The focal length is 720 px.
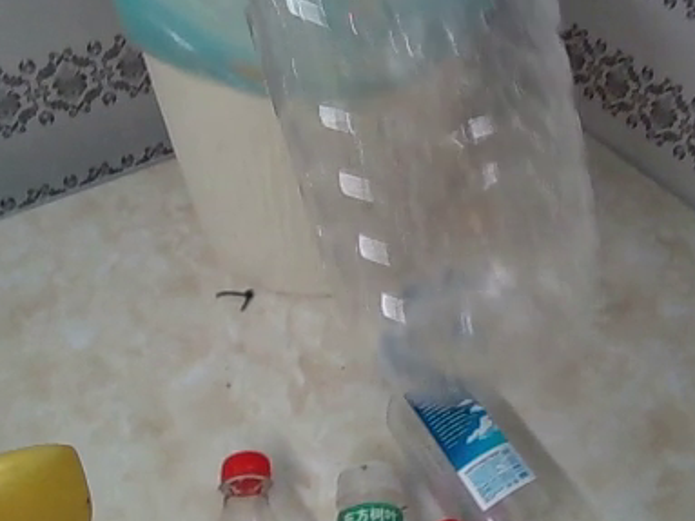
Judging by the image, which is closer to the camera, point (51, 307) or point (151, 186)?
point (51, 307)

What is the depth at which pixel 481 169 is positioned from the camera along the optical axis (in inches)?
5.50

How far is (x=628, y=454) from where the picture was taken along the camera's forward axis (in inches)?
19.33

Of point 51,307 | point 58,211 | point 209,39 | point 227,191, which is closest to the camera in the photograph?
point 209,39

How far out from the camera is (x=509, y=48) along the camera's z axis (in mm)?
133

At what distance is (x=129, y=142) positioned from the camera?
0.775m

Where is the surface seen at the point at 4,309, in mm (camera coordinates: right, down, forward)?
(-268, 37, 601)

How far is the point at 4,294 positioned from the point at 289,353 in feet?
0.786

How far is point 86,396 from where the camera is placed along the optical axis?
1.780 ft

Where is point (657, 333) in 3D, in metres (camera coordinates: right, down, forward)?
(0.252, 0.060, 0.560)

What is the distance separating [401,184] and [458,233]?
16mm

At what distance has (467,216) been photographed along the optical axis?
14.3 centimetres

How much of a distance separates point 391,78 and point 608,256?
0.539 m

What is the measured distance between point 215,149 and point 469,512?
0.284m

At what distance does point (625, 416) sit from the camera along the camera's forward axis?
511 mm

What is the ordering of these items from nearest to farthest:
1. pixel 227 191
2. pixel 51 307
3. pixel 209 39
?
pixel 209 39 < pixel 227 191 < pixel 51 307

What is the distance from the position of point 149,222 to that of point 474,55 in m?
0.570

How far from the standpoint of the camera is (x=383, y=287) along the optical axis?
14.9cm

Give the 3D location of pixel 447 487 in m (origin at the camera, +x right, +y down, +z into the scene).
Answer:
(0.063, 0.141, 0.452)

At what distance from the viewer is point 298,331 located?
1.889 ft

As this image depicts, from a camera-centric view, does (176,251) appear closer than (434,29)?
No

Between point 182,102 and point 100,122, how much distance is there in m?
0.308
